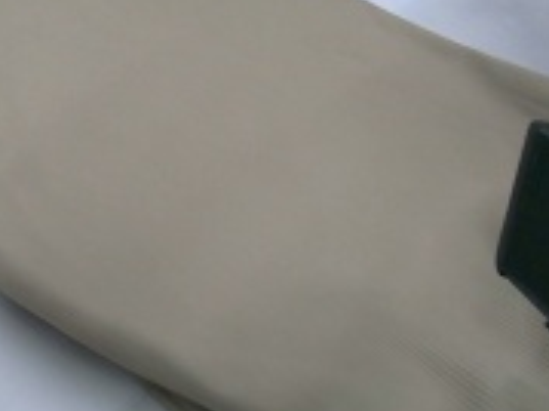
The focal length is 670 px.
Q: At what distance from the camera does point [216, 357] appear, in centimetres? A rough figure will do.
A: Approx. 16 centimetres.
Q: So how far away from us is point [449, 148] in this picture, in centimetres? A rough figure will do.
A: Approx. 22 centimetres.
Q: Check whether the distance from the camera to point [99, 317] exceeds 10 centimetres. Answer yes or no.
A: Yes.
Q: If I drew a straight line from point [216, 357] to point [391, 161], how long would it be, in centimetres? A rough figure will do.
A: Approx. 9 centimetres.
